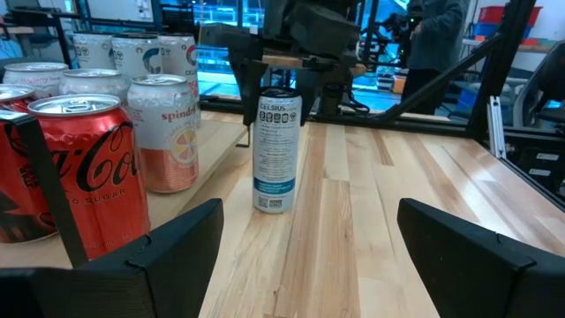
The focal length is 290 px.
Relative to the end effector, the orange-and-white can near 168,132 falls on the left.
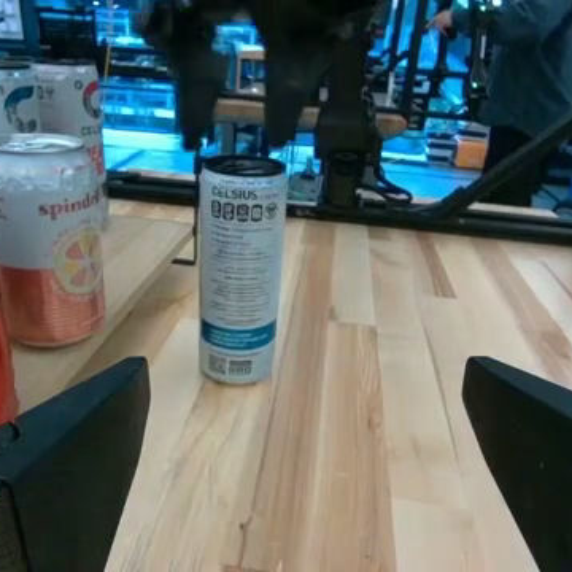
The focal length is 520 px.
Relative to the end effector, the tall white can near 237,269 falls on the left.
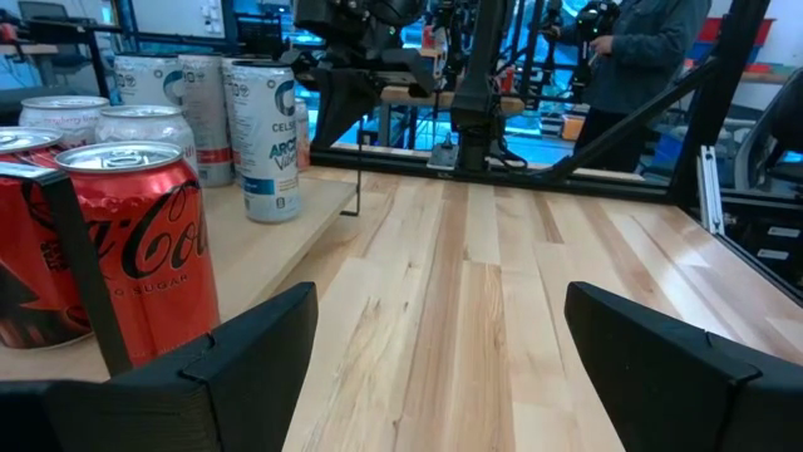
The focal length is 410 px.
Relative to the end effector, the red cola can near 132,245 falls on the left.
